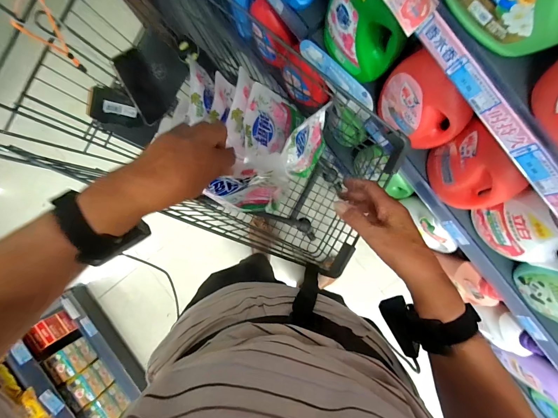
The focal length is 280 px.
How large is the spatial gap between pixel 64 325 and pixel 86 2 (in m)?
1.130

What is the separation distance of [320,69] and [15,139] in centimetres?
70.9

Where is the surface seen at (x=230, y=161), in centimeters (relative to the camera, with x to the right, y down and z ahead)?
(-6.2, -6.1, 35.6)

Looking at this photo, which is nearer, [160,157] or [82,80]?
[160,157]

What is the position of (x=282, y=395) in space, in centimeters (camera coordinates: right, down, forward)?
(0.3, 12.7, 18.9)

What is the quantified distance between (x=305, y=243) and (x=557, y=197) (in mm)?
568

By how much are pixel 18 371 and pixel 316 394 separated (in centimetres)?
122.1

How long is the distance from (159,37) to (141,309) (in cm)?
120.1

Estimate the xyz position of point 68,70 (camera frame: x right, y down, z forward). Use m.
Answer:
(-0.409, -0.269, 0.540)

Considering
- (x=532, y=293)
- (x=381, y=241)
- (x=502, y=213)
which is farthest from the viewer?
(x=532, y=293)

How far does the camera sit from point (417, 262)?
0.316 metres

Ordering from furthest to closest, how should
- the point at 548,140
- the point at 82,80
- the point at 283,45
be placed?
the point at 283,45
the point at 82,80
the point at 548,140

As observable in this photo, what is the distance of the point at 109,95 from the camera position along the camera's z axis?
24.36 inches

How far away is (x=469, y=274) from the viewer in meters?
0.864

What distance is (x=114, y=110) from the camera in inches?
24.71

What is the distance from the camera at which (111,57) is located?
58.8cm

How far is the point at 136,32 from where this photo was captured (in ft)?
2.008

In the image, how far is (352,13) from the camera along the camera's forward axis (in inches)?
22.12

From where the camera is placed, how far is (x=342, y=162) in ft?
3.954

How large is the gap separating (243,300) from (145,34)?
63.6 centimetres

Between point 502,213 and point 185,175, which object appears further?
point 502,213

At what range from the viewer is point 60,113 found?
57.1 centimetres

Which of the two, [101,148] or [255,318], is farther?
[101,148]
